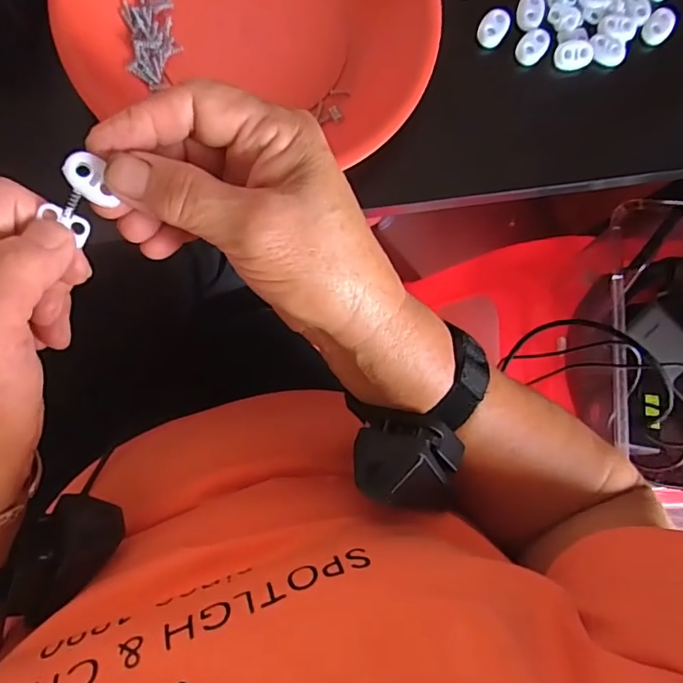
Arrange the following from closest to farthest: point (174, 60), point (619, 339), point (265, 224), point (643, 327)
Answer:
1. point (265, 224)
2. point (174, 60)
3. point (619, 339)
4. point (643, 327)

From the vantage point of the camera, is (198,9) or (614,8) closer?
(198,9)

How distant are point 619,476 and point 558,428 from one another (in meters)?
0.046

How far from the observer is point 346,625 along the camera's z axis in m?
0.182

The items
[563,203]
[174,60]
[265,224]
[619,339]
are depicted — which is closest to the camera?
[265,224]

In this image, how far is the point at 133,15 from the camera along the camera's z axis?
0.291m

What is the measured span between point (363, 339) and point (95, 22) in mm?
223

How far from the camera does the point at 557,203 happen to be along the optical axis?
42.19 inches

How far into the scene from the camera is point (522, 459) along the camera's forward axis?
0.905 ft

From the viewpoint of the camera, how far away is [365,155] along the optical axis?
0.917ft

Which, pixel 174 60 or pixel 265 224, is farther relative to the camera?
pixel 174 60

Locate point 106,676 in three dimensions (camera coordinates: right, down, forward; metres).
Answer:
(-0.081, 0.116, 0.178)

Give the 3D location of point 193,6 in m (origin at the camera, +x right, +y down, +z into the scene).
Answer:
(-0.082, -0.185, 0.297)

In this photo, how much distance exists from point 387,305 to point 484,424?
0.089 meters

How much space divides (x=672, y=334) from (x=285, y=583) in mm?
520

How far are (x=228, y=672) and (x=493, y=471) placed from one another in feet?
0.534

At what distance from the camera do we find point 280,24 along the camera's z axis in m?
0.304

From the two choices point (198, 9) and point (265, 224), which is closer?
point (265, 224)

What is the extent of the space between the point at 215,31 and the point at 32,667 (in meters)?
0.313

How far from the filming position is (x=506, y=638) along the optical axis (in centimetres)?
17.8

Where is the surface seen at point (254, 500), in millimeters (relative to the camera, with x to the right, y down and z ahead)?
(-45, 81, 268)

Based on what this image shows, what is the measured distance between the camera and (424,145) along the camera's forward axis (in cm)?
34.1

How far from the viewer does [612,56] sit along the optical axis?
0.326 metres
